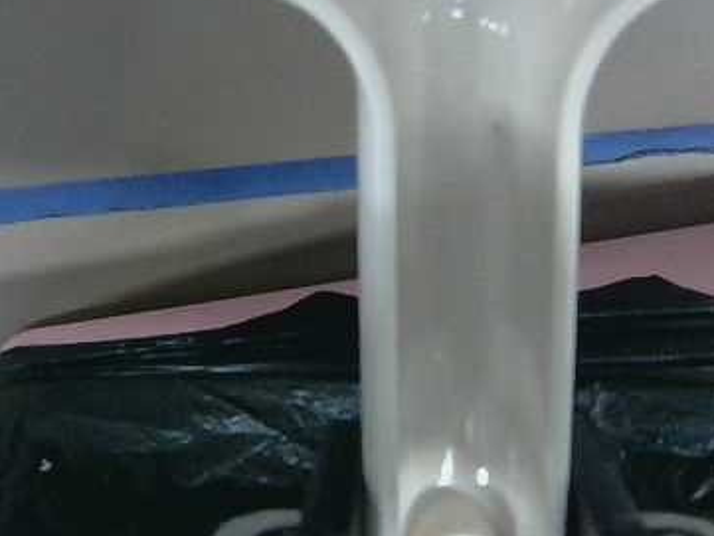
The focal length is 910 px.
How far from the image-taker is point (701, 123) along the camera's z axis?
216 mm

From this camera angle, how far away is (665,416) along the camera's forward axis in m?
0.16

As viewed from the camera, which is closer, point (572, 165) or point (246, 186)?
point (572, 165)

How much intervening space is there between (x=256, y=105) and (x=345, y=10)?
8.7cm

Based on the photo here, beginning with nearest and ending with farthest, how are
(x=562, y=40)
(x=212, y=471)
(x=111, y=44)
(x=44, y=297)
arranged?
(x=562, y=40) → (x=212, y=471) → (x=111, y=44) → (x=44, y=297)

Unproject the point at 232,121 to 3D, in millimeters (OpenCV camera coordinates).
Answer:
(-27, -32, 203)

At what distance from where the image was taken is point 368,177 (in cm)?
12.3

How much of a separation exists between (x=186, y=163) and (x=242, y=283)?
0.111 ft

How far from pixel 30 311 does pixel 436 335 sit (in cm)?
12.5

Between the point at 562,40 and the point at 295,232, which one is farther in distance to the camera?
the point at 295,232

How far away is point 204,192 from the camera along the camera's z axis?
8.26 inches

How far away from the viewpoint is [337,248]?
0.22 m

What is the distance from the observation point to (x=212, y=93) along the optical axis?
0.653 feet

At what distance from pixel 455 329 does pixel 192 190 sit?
0.10m

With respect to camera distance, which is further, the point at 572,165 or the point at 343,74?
the point at 343,74

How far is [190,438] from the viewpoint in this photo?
0.573 feet

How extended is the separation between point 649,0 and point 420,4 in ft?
0.10

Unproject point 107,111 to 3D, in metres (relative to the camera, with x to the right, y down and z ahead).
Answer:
(-0.053, -0.034, 0.198)

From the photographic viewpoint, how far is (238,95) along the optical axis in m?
0.20

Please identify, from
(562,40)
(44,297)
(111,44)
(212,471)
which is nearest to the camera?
(562,40)

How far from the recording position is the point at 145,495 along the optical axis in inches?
6.58

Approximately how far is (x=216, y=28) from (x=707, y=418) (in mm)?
123

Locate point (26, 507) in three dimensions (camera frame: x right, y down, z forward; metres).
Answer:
(-0.059, 0.043, 0.166)
